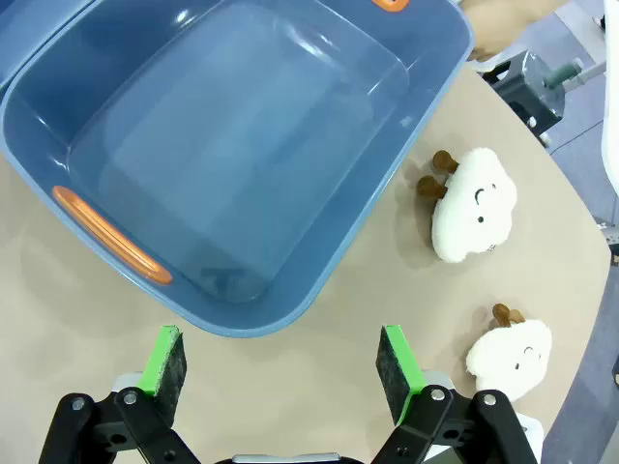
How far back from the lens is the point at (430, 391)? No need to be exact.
I'd estimate 9 centimetres.

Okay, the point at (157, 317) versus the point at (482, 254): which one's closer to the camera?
The point at (157, 317) is nearer.

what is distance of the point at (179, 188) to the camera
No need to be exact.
Close to 24 centimetres.

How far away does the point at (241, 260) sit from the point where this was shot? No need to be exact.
24 centimetres, roughly.

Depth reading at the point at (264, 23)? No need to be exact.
It's 28 centimetres away.

